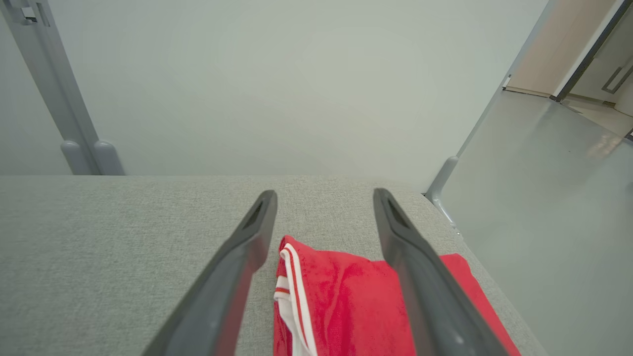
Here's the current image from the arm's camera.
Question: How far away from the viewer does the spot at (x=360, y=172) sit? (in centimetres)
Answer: 69.8

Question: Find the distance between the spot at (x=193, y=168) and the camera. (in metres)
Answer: 0.616

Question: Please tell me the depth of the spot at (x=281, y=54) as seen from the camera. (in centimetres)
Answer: 47.7

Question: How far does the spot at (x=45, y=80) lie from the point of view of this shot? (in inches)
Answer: 16.9

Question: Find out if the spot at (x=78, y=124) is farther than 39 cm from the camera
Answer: yes

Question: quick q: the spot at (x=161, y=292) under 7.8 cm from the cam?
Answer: no

